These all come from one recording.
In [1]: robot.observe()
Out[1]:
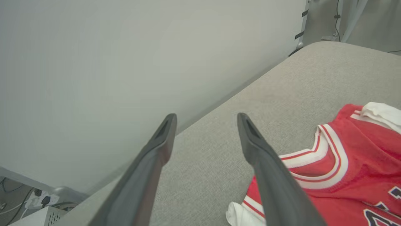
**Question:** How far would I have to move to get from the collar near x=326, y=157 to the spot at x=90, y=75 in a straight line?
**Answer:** About 533 millimetres.

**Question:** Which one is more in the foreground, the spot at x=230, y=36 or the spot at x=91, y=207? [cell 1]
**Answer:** The spot at x=91, y=207.

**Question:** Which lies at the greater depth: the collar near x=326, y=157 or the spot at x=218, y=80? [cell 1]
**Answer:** The spot at x=218, y=80.

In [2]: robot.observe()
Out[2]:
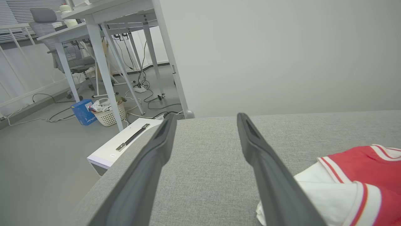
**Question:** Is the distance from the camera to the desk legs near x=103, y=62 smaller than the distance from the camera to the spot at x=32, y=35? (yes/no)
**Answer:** Yes.

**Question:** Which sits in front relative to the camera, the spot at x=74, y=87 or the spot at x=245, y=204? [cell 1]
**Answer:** The spot at x=245, y=204.

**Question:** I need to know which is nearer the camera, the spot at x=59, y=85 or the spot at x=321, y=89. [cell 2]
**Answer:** The spot at x=321, y=89.

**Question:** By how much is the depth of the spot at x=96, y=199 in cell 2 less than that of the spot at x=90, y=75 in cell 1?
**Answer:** 127 millimetres.

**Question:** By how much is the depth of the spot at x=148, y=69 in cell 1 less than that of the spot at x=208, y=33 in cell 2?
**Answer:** 66 millimetres.

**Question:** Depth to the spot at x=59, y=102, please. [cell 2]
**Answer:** About 2157 millimetres.

